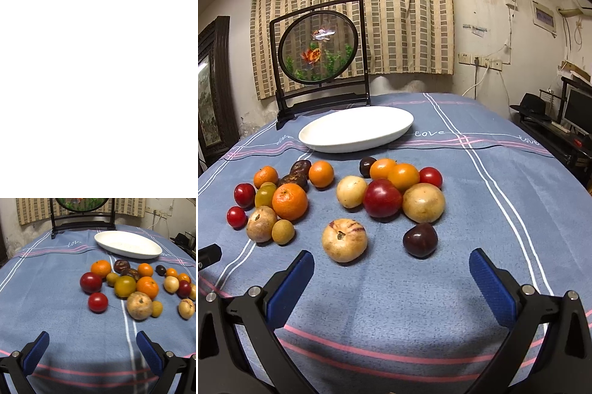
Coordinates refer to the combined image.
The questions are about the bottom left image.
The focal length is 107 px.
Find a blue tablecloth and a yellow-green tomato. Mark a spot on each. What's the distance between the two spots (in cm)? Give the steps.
Blue tablecloth: pixel (58, 316), depth ≈ 16.7 cm
Yellow-green tomato: pixel (125, 286), depth ≈ 17.3 cm
Gap across the image ≈ 12.2 cm
Depth gap = 17.3 − 16.7 = 0.6 cm
Straight-line distance = √(gap across the image² + depth gap²) = √(12.2² + 0.6²) = 12.2 cm
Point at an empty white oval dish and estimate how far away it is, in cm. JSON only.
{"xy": [128, 244], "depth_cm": 36.2}
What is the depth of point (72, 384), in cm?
9.3
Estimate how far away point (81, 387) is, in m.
0.091
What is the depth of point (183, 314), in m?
0.147
